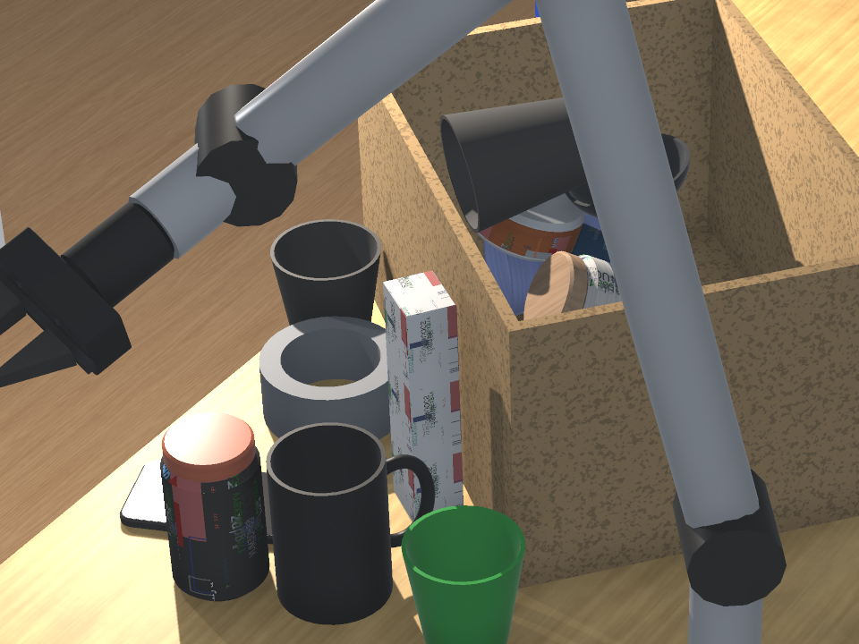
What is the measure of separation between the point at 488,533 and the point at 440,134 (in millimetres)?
348

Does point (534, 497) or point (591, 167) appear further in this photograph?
point (534, 497)

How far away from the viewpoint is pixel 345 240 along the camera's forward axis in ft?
7.08

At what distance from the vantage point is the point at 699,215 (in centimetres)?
226.7

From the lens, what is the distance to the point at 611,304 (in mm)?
1802

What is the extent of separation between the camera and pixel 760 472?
191.0 cm

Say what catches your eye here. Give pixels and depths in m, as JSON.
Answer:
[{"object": "cup", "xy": [327, 269], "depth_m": 2.172}]

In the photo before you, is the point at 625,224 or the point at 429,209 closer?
the point at 625,224

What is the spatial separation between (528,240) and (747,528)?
50.9 cm

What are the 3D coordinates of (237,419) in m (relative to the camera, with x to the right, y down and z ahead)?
(-0.132, 0.067, 1.877)

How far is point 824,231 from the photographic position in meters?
2.01

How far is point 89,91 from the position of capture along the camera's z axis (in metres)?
4.22

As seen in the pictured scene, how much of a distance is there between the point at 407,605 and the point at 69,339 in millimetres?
448

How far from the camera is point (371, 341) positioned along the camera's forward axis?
2.08 meters

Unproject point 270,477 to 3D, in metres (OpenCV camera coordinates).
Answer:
(-0.107, 0.104, 1.838)

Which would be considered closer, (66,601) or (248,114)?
(248,114)

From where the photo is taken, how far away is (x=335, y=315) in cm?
211.2

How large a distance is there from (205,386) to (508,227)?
1.56 metres
